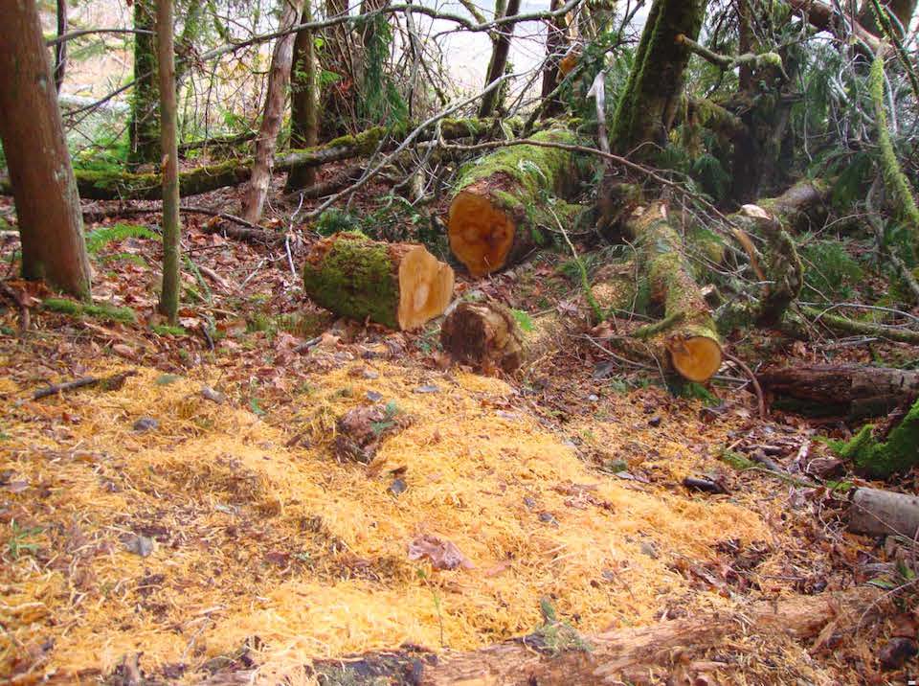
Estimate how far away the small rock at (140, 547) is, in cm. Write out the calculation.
Opposite edges: (126, 546), (154, 546)
Actual span ≈ 10.3 cm
Span in the image = 154 − 126 = 28 px
Focal length ≈ 650 px
Distance = focal length × actual span ÷ span in the image = 650 × 10.3 ÷ 28 = 239.1 cm
